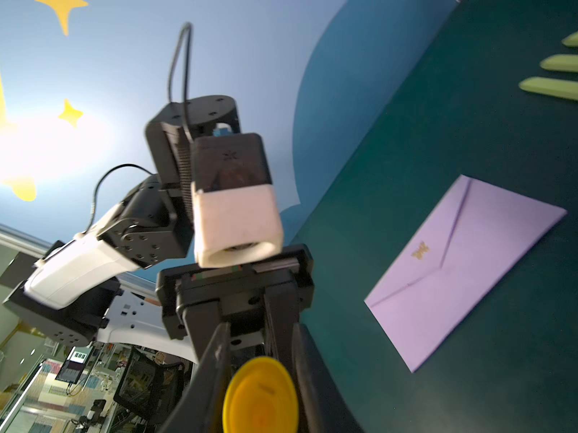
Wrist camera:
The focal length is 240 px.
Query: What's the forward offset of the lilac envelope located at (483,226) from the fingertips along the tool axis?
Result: 18.0 cm.
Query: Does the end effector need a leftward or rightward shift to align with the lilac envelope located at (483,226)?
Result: Right.
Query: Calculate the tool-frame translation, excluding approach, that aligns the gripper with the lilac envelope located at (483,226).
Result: Right by 26.1 cm, down by 6.2 cm.
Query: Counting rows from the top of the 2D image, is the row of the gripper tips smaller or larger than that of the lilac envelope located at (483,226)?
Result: Larger.
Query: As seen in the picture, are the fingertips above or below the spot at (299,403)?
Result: Above.
